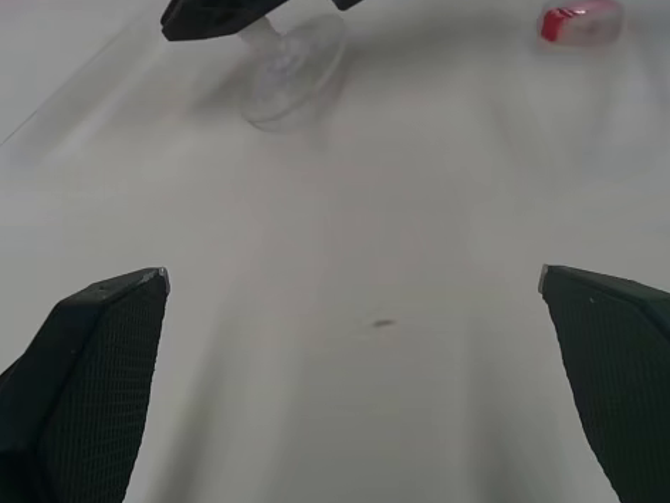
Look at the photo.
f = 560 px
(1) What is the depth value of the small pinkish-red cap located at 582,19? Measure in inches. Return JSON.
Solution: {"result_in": 11.3}
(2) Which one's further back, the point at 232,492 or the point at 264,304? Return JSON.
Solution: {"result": "point at 264,304"}
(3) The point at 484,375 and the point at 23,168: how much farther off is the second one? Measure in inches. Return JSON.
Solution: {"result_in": 4.6}
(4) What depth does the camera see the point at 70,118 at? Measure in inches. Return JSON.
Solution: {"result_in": 12.5}
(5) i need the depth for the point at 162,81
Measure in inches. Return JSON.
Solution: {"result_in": 13.1}
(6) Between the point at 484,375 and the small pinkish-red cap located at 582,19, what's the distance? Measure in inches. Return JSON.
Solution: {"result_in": 8.3}
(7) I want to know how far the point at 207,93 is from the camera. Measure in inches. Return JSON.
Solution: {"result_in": 12.3}
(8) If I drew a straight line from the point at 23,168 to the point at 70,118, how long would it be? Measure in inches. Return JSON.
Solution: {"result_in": 1.8}
